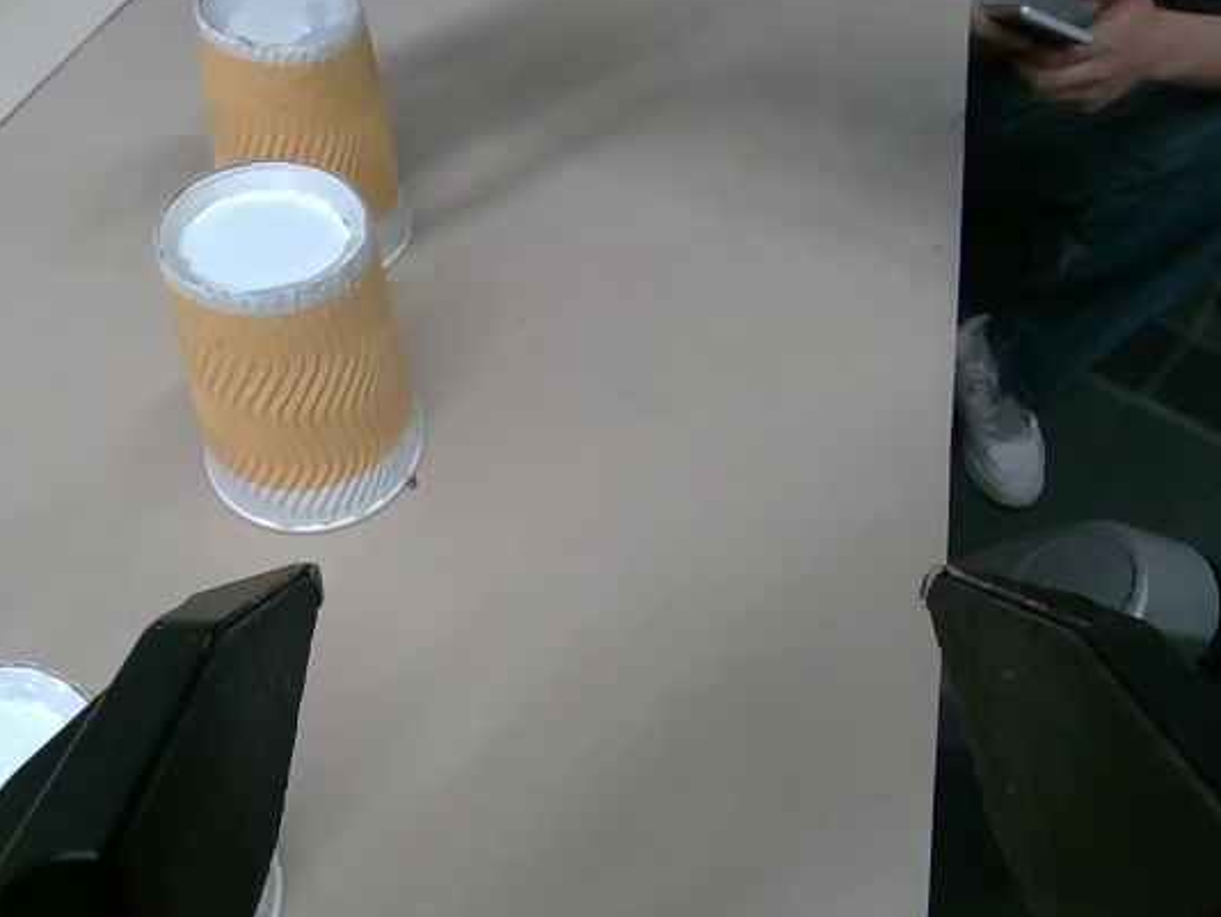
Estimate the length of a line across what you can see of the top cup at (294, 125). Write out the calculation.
True span ≈ 5.7 cm
Edges: (214, 141), (387, 108)
Span in pixels = sqrt((387 - 214)^2 + (141 - 108)^2) = 176 px
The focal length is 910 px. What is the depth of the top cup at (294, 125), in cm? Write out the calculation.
Distance from the camera = focal length * true span / span in pixels = 910 * 5.7 / 176 = 29.5 cm
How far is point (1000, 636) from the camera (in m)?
0.088
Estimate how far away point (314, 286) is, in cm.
22.0
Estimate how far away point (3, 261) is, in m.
0.337
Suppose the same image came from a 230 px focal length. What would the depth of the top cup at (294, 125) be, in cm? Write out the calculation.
Distance from the camera = focal length * true span / span in pixels = 230 * 5.7 / 176 = 7.4 cm
